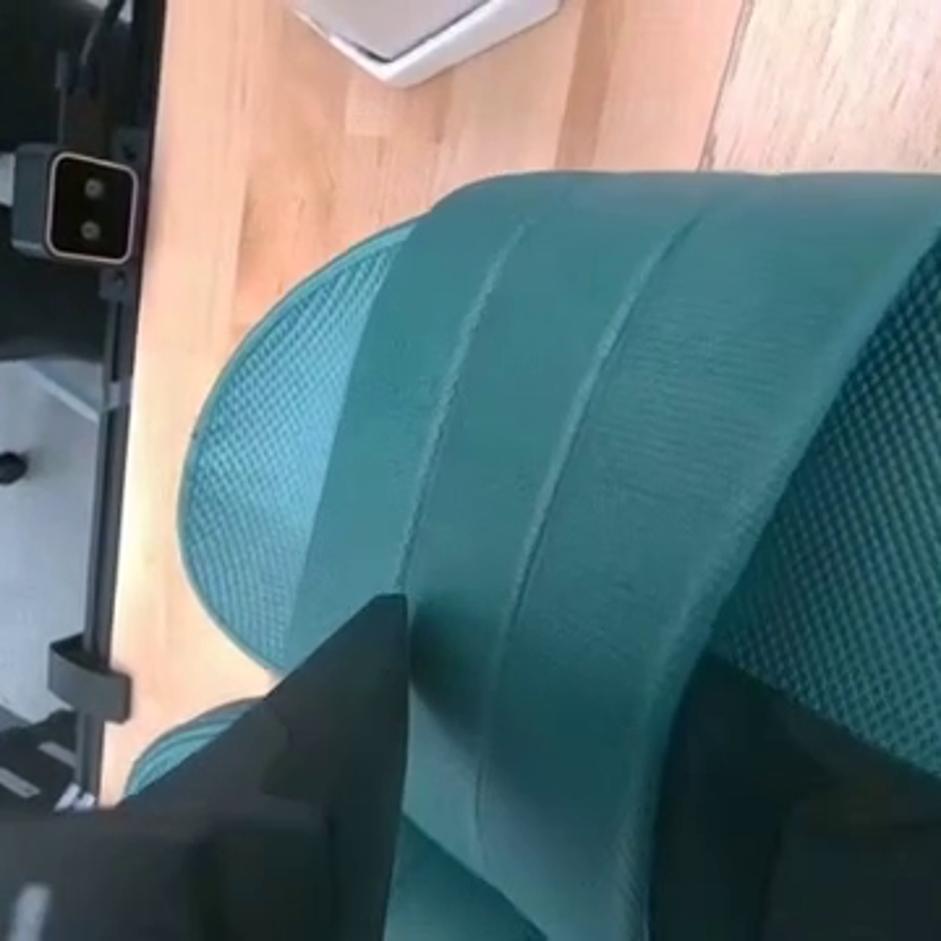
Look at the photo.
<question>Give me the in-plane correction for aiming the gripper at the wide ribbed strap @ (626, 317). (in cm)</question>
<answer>1.3 to the right, 3.8 up</answer>
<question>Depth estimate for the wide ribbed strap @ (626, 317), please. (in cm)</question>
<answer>9.8</answer>
